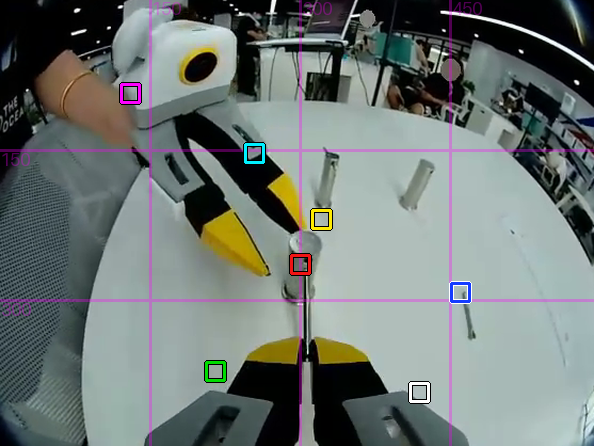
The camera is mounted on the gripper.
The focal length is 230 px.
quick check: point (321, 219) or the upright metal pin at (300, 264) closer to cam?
the upright metal pin at (300, 264)

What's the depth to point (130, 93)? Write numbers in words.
four inches

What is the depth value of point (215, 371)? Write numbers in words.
five inches

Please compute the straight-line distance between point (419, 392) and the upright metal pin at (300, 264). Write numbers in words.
six inches

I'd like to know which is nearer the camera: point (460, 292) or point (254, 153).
point (254, 153)

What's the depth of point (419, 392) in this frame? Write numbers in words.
five inches

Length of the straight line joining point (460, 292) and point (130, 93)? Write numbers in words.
thirteen inches

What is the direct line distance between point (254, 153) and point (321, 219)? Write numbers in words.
four inches

